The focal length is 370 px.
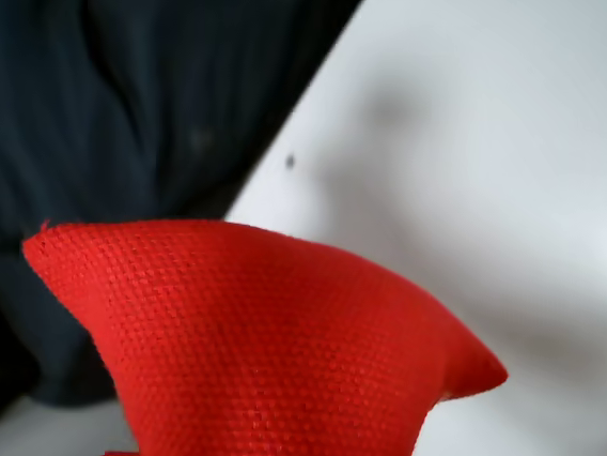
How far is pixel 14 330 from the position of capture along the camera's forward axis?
0.70 m

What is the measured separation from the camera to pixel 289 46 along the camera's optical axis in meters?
0.34

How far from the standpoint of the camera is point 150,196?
424 mm

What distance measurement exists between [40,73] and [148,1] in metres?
0.14

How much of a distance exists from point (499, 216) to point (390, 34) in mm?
130

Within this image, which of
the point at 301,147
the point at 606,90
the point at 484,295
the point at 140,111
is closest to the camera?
the point at 606,90

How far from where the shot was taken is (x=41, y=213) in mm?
461

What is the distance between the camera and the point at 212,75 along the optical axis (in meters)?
0.35

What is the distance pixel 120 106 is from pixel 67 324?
0.46 m

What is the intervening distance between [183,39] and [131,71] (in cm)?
5.8

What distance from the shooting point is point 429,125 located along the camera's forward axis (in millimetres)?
234

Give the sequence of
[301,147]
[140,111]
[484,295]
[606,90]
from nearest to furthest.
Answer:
[606,90], [484,295], [301,147], [140,111]

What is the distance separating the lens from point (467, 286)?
233 mm

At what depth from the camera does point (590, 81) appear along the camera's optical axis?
192 mm

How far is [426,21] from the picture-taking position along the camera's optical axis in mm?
227

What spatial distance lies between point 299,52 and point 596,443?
0.36 metres

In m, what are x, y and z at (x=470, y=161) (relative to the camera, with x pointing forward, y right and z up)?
(0.224, 0.098, 0.039)

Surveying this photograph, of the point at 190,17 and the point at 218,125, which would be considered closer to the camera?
the point at 190,17

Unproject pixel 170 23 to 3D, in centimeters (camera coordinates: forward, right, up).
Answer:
(31.7, -11.3, 17.3)

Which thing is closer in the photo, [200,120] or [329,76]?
[329,76]

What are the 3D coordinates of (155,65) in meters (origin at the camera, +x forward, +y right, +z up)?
(0.334, -0.133, 0.145)

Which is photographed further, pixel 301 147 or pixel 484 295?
pixel 301 147

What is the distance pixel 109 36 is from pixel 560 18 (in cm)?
34.0
